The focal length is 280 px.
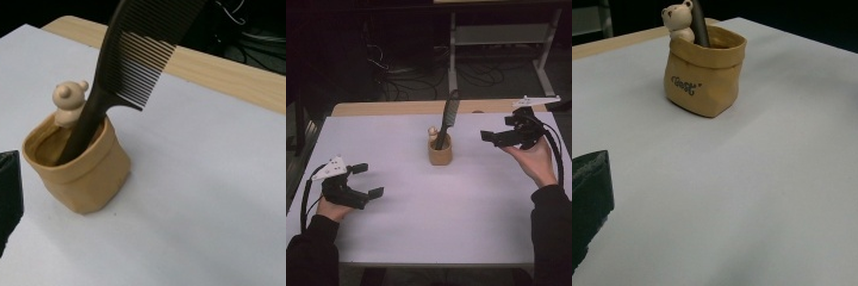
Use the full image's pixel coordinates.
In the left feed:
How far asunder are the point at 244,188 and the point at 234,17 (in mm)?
1426

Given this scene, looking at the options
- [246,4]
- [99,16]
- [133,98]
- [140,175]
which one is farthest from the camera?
[246,4]

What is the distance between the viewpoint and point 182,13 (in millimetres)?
208

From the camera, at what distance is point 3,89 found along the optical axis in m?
0.435

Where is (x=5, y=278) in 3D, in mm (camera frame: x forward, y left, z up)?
(240, 118, -117)

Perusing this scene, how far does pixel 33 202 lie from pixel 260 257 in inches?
8.46

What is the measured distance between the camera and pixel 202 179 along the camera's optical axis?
28.1cm

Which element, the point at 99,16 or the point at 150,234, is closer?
the point at 150,234

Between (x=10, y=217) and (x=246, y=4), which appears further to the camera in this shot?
(x=246, y=4)

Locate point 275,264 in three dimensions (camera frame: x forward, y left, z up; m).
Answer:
(0.222, -0.101, -0.093)

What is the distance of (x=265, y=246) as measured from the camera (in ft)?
0.760

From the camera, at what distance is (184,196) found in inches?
10.67

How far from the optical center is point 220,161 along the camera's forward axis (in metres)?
0.292

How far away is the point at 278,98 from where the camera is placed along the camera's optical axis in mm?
372

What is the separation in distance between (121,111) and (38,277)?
207 millimetres

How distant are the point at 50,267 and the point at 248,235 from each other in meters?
0.170

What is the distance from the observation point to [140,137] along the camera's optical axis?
0.328 m
